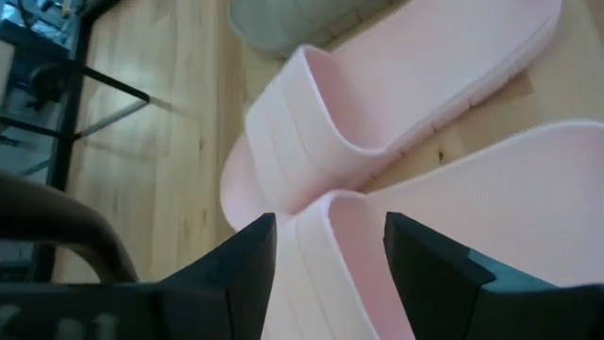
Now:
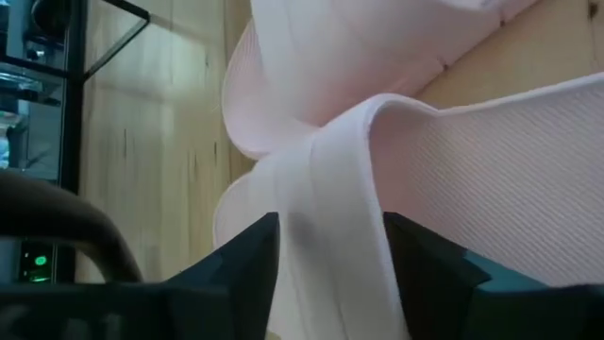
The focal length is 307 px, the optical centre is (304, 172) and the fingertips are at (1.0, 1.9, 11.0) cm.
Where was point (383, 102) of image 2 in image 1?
[334, 194]
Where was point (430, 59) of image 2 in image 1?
[361, 176]
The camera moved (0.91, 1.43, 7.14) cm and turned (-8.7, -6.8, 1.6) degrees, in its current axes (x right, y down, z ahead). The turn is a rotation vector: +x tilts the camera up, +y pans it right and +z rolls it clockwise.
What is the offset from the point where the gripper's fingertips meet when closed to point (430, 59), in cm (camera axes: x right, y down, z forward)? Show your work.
In image 1: (361, 176)
Lens distortion: small
Without the rotation = (361, 176) rotated by (8.7, 6.8, -1.6) degrees = (400, 126)
Shift in y = 126 − 59 = 67 px
Pixels from centre = 126 − 172 = -46 px
Depth = (focal length × move down − pixels from centre × move ahead) / shift = (307 × 1.43 − (-46) × 7.14) / 67 = (439.01 − (-328.44)) / 67 = 767.45 / 67 = 11.5 cm
Right of the camera ≈ 4.8 cm
Down from the camera ≈ -4.3 cm
Offset = (right, down, depth) − fingertips = (4.8, -4.3, 11.5) − (1.0, 1.9, 11.0) = (3.8, -6.2, 0.5) cm
Would closing now pinch that exact spot? no
